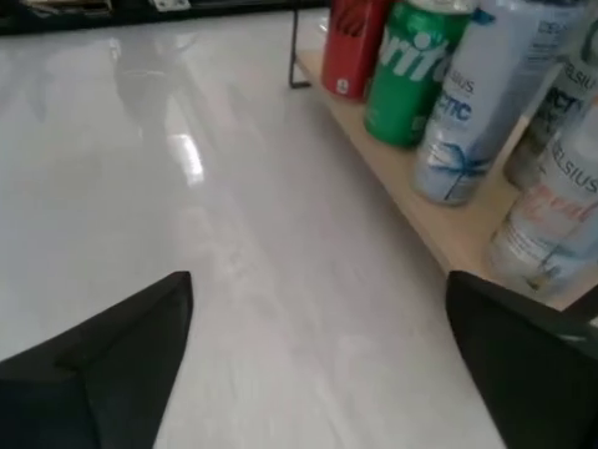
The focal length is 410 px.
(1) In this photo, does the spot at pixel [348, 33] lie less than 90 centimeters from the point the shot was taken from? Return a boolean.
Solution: True
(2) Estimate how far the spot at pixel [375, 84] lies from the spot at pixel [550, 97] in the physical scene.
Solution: They're about 134 millimeters apart.
